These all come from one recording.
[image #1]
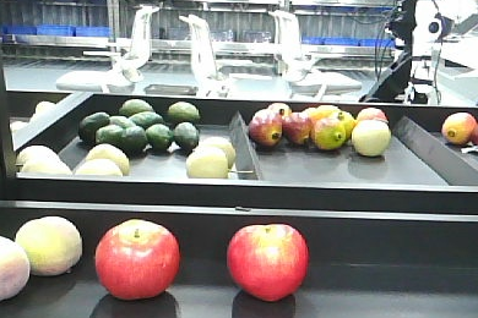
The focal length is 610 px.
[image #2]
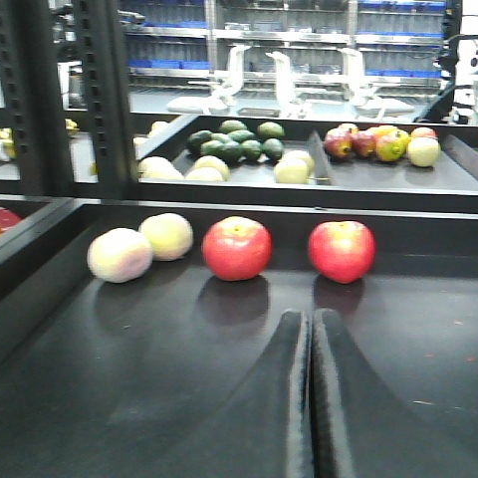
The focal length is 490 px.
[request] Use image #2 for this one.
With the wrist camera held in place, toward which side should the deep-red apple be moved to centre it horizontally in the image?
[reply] left
